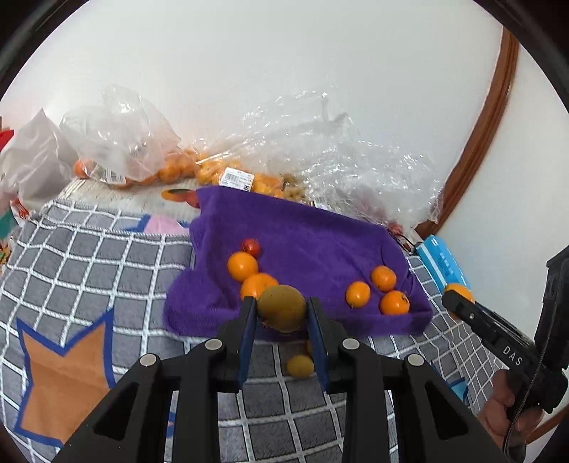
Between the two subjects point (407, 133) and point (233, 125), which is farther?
point (407, 133)

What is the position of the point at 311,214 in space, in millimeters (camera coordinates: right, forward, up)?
(51, 356, 55)

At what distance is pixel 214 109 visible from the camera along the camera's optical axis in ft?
1.13

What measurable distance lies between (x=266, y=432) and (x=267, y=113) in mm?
417

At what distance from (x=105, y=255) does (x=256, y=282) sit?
0.18m

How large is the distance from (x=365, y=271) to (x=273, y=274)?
162 millimetres

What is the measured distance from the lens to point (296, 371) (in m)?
0.17

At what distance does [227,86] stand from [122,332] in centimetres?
41.6

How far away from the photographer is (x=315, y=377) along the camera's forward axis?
18.4cm

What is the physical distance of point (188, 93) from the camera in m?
0.31

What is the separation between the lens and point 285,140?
14.23 inches

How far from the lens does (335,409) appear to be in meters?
0.16

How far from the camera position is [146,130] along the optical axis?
0.681 feet

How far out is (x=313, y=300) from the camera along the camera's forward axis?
0.11 metres

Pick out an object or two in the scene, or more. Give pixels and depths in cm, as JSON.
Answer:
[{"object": "brownish-green fruit", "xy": [282, 308], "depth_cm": 10.9}]

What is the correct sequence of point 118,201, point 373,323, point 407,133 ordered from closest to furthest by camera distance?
1. point 373,323
2. point 118,201
3. point 407,133

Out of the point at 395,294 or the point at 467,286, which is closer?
the point at 395,294

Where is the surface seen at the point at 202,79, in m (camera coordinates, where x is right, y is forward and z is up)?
(-0.146, 0.298, 0.311)
